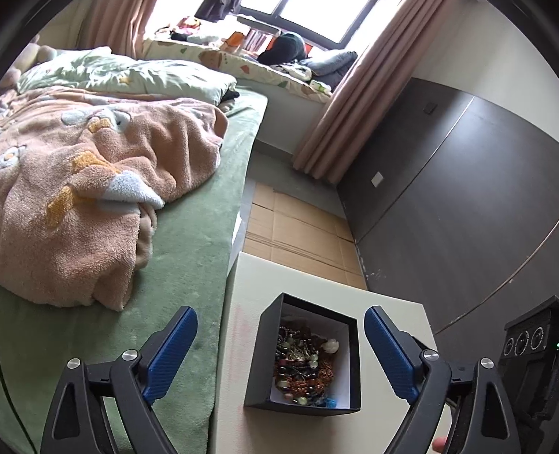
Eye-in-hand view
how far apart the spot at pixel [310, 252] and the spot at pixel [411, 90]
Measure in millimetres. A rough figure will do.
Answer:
~1366mm
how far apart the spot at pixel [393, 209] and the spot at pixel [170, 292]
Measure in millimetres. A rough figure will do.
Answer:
~1174mm
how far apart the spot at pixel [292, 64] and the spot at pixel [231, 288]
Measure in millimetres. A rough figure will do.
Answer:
~1894mm
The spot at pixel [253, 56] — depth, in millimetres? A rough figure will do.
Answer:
~1506mm
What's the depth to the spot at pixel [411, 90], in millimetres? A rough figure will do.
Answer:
~1191mm
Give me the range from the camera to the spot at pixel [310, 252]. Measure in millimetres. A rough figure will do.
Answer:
~1107mm
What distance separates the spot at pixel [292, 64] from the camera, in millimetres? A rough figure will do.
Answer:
~1506mm
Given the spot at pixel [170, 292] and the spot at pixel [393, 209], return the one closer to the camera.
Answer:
the spot at pixel [170, 292]
